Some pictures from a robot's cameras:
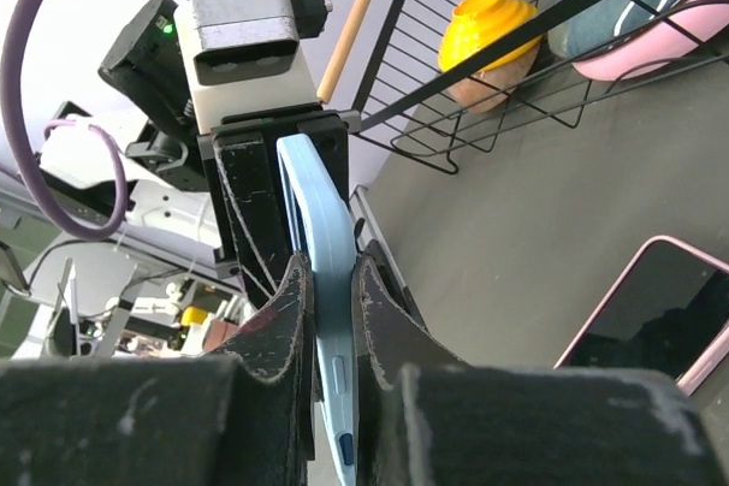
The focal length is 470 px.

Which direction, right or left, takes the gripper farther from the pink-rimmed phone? Left
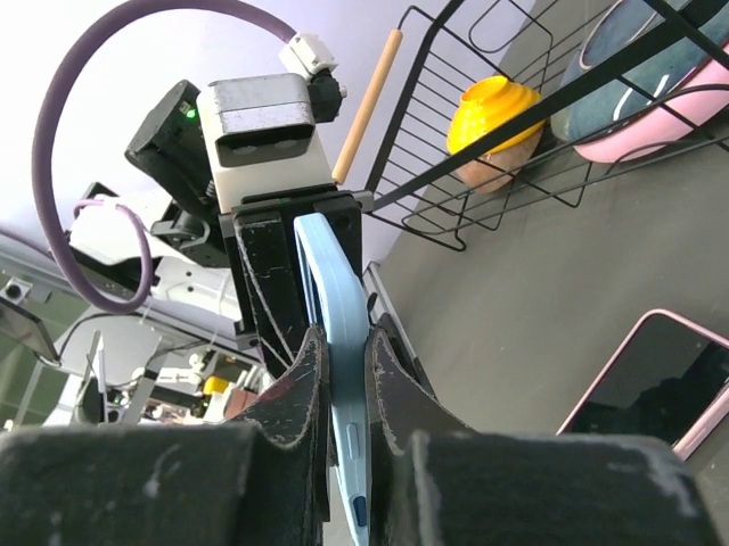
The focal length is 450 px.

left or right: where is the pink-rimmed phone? Right
